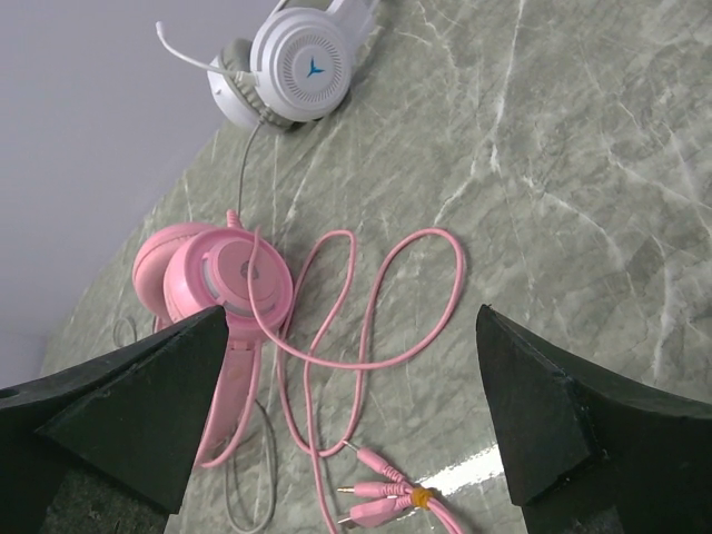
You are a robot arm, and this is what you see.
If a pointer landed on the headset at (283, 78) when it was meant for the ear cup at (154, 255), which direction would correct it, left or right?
left
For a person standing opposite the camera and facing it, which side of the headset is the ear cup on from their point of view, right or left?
right
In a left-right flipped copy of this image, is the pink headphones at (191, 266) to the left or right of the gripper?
right
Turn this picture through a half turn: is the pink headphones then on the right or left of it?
right
